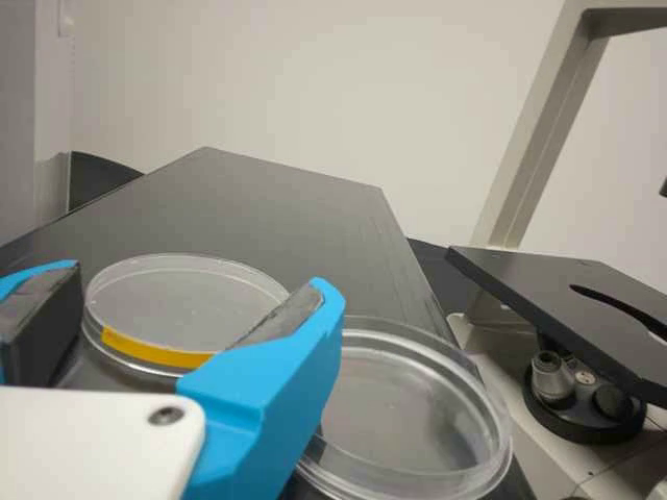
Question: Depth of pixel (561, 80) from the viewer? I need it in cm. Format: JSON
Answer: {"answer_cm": 35.2}

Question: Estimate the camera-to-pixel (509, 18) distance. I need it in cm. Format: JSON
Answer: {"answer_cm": 75.2}

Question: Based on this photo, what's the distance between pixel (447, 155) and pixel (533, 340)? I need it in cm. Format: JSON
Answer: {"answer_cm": 52.2}

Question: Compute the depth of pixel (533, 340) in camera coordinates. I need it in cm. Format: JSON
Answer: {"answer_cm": 36.7}

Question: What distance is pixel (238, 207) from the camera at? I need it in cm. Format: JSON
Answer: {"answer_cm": 38.3}

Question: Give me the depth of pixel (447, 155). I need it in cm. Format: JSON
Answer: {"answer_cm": 82.7}

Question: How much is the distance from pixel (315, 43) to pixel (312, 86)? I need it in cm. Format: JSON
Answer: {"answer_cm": 7.0}

